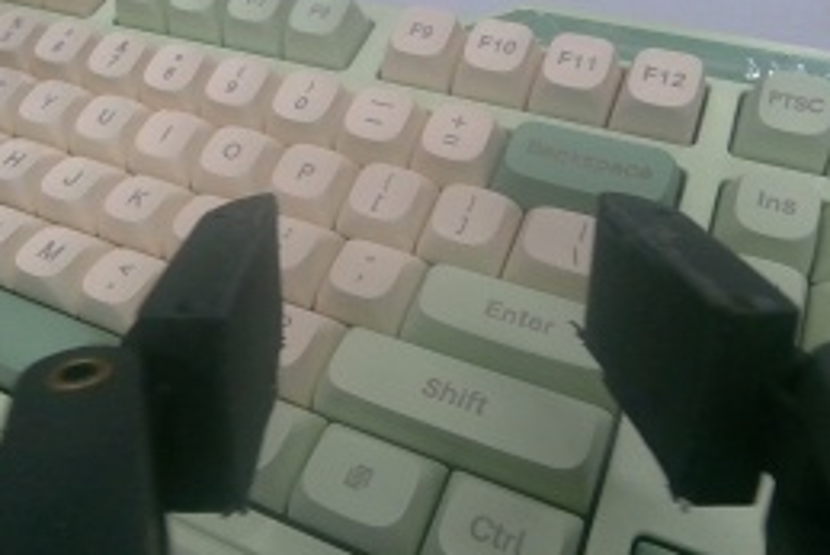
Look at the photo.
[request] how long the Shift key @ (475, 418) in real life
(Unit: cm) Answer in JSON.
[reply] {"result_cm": 4.8}
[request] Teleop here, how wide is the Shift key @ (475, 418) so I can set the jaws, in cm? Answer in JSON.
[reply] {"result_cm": 1.6}
